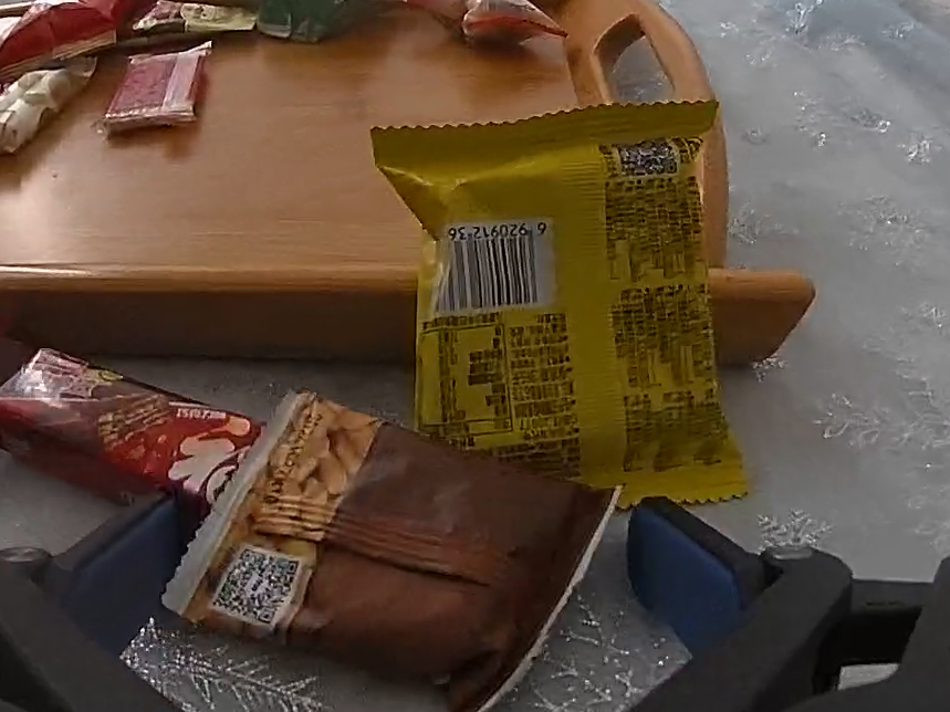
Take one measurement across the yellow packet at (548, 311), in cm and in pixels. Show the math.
True span ≈ 6.1 cm
Edges: (417, 322), (711, 299)
Apparent span = √((711 − 417)² + (322 − 299)²) = 295 px
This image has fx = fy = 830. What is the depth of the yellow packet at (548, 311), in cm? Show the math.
Distance = focal length × true span ÷ apparent span = 830 × 6.1 ÷ 295 = 17.2 cm
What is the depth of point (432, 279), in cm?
17.0
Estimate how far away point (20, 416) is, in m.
0.161
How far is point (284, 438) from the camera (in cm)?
15.5
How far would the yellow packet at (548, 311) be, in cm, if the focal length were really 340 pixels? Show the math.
Distance = focal length × true span ÷ apparent span = 340 × 6.1 ÷ 295 = 7.0 cm
